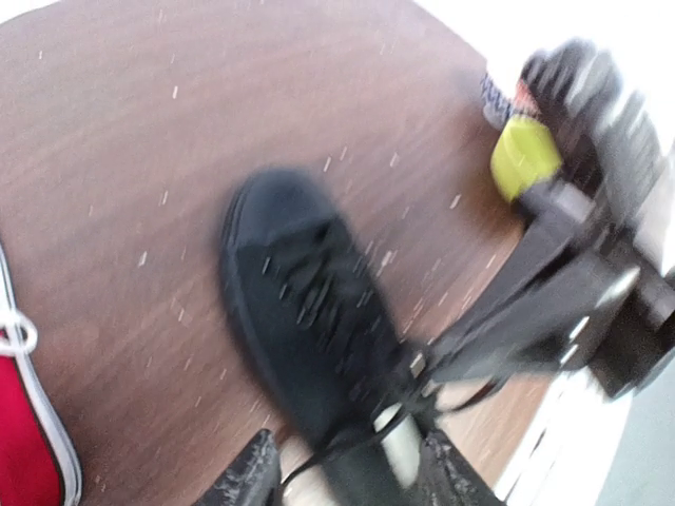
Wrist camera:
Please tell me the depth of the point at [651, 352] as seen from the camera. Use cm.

About 10.2 cm.

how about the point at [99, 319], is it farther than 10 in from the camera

No

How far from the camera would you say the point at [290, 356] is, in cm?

That's 17.9 cm.

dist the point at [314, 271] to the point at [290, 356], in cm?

Close to 4.7 cm.

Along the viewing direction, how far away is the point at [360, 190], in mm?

The depth is 285 mm.

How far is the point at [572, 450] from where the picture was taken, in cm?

It's roughly 25.3 cm from the lens.

